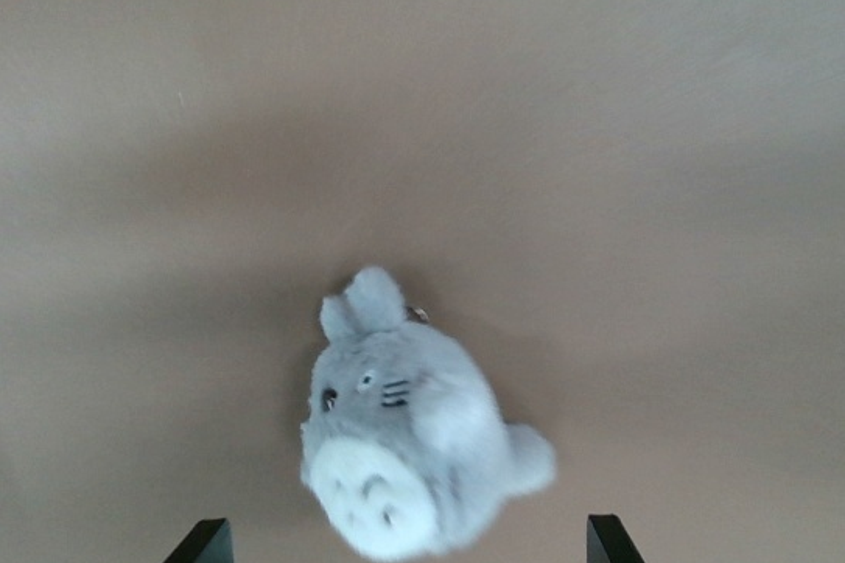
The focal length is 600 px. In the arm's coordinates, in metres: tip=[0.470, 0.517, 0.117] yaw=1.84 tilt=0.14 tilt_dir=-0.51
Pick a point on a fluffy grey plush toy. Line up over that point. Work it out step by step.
Fluffy grey plush toy: at (413, 462)
Where the gripper would land: (423, 477)
Gap right in the image ≈ -0.003 m
Gap up in the image ≈ 0.005 m
Image right, in the arm's axes = (cos(yaw), sin(yaw)) = (cos(1.84), sin(1.84)) = (-0.266, 0.964)
Image up, in the arm's axes = (-sin(yaw), cos(yaw)) = (-0.964, -0.266)
Move = gap right · image right + gap up · image up = -0.003 · (-0.266, 0.964) + 0.005 · (-0.964, -0.266) = (-0.004, -0.004) m
New position = tip + move = (0.470, 0.517) + (-0.004, -0.004) = (0.466, 0.513) m
Length of the move = √((-0.004)² + (-0.004)²) = 0.006 m
Lined up before the move (within 0.02 m)? 0.006 < 0.02, so yes
